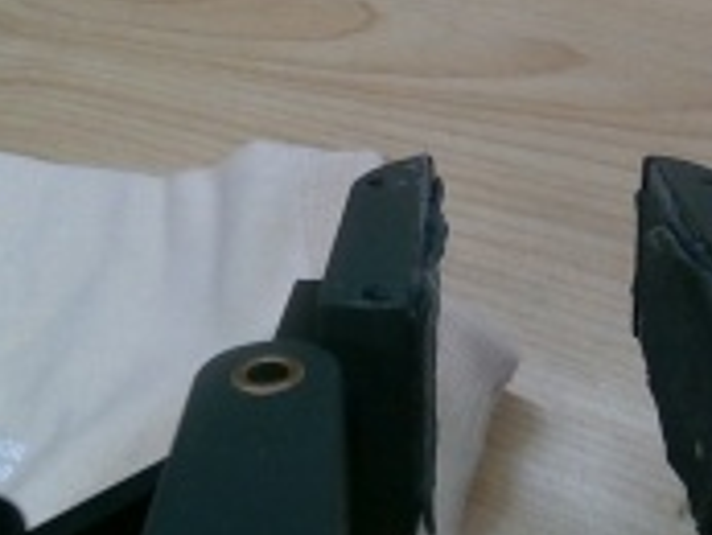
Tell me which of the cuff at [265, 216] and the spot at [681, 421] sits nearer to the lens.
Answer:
spot at [681, 421]
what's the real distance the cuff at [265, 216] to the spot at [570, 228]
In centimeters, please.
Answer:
6.2
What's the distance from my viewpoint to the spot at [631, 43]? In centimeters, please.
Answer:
18.2
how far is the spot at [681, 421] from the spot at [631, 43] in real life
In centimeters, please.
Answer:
11.9
